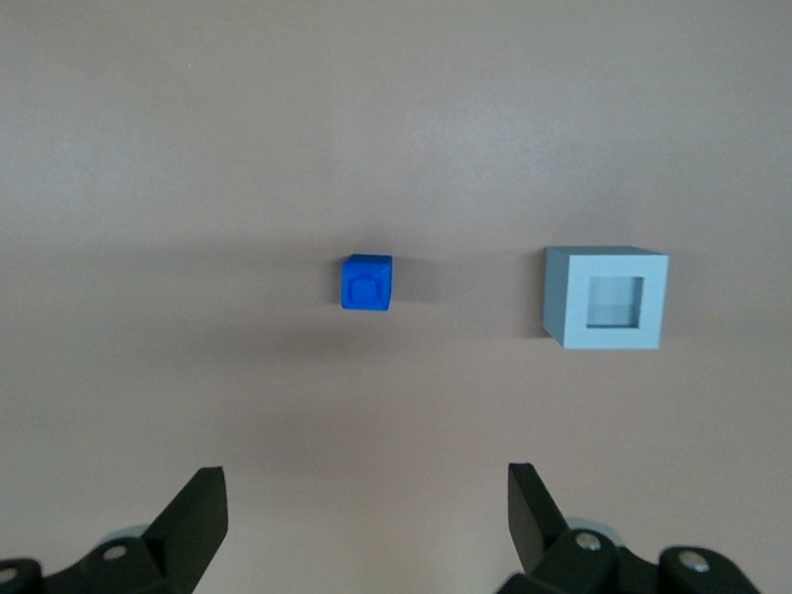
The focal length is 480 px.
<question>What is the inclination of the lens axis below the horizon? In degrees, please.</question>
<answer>78</answer>
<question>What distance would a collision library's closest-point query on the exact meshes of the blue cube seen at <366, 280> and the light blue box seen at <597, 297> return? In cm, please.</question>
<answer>16.0</answer>
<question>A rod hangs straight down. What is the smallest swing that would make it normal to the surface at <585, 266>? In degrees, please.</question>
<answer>6</answer>
